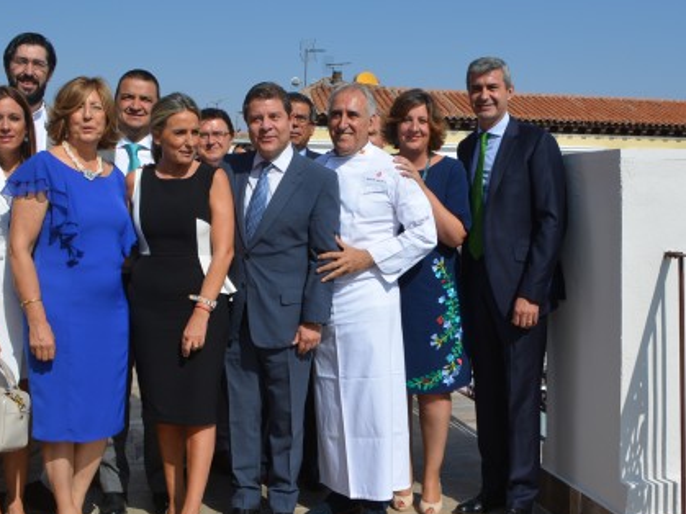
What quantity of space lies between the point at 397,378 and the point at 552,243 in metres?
0.88

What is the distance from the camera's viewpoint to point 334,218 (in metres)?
3.86

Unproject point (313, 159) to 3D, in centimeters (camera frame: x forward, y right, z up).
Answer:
(416, -13, 44)

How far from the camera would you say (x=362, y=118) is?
392 centimetres

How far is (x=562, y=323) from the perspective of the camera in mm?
4075

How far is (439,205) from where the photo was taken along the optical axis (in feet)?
13.1

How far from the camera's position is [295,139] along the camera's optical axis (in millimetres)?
4787

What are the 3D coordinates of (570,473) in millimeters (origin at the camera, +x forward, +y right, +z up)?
(4064, 1006, -958)

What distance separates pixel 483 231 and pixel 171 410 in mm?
1498

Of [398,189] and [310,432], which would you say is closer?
[398,189]

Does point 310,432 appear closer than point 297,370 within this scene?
No

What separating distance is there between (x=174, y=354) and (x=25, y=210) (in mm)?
787

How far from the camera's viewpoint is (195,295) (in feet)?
12.0

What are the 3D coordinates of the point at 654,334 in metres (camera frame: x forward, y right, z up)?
(3.58, 1.23, -0.31)

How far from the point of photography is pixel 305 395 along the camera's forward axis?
3.99 m

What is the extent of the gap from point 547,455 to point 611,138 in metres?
31.7

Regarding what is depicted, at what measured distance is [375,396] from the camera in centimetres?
391

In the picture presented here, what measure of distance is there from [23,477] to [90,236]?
3.71 ft

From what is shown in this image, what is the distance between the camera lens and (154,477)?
14.1 ft

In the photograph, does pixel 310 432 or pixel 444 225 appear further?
pixel 310 432

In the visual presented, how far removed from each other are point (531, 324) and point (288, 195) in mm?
1148
